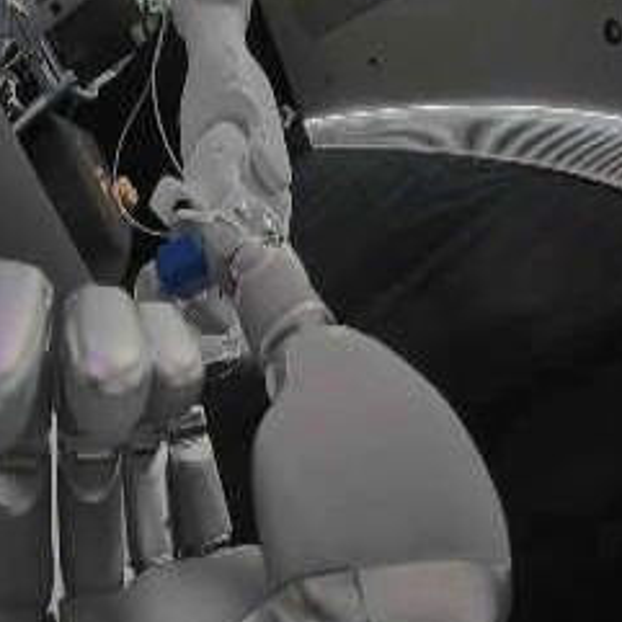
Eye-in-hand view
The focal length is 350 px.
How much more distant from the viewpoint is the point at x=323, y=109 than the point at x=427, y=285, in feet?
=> 4.2 feet.
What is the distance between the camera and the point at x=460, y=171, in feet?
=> 5.5 feet.
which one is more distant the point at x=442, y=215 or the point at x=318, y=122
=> The point at x=318, y=122.
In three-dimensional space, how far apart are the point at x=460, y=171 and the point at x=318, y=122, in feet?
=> 4.4 feet.
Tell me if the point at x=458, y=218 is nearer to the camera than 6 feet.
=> Yes.
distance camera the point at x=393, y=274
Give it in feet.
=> 4.5 feet.
